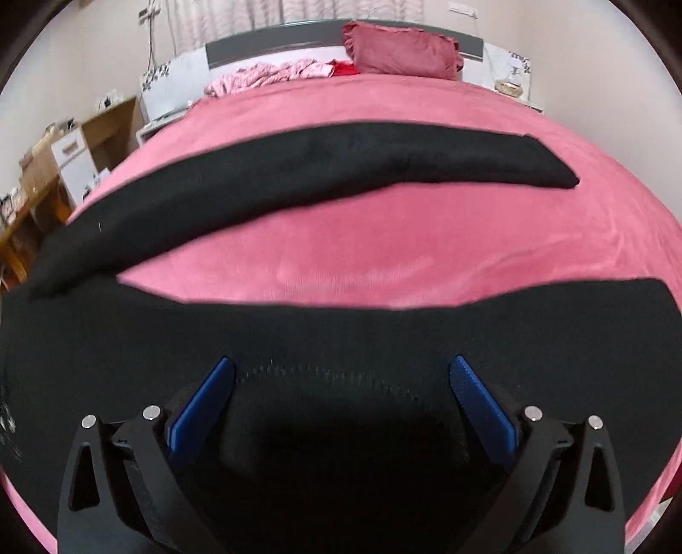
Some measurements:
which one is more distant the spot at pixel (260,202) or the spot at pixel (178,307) spot at pixel (260,202)
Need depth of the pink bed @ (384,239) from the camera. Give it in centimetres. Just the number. 16.5
